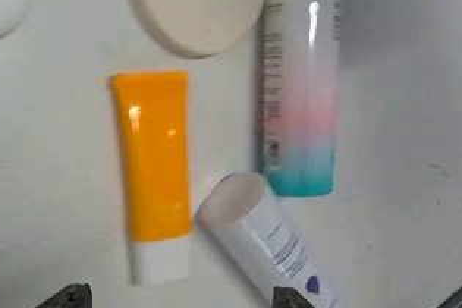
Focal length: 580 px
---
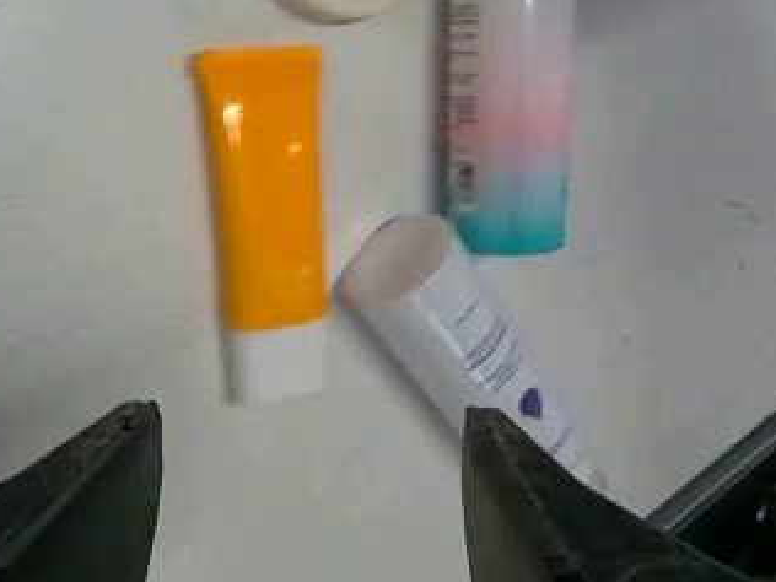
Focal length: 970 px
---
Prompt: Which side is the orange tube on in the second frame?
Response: left

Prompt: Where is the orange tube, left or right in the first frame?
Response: left

